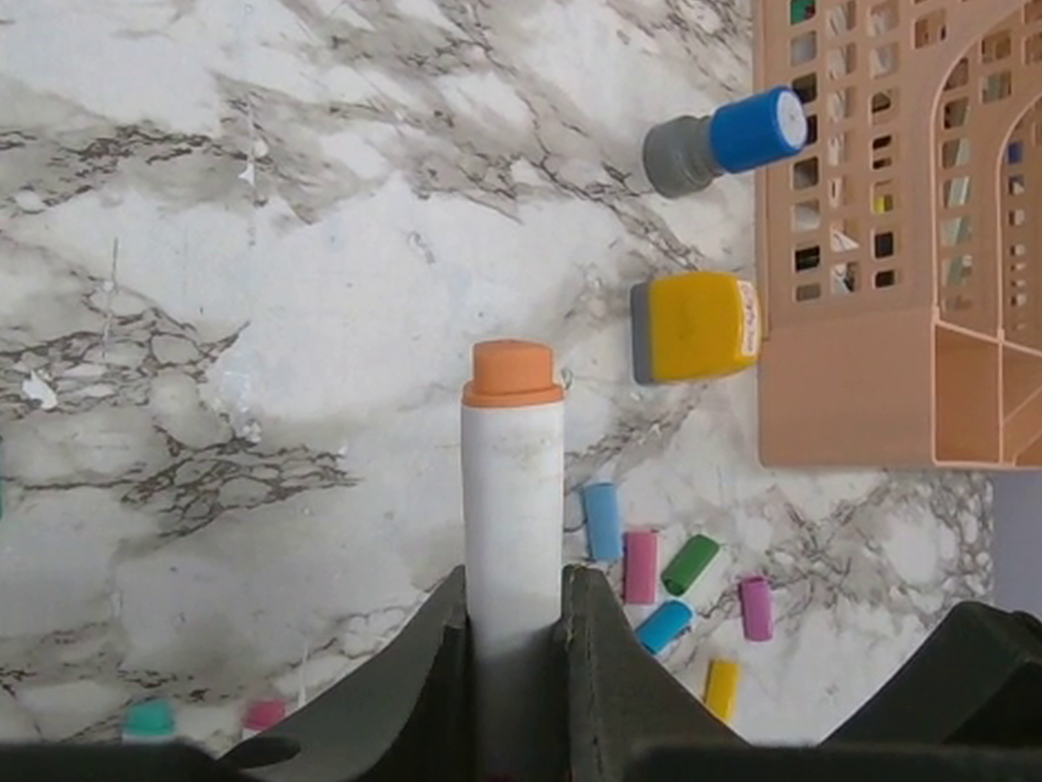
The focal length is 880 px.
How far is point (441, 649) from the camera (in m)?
0.10
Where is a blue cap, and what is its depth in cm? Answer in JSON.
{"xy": [760, 132], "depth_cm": 34.2}
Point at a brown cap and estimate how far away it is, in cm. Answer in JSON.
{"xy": [510, 368], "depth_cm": 10.6}
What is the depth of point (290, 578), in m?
0.26
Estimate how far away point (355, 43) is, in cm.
27.8
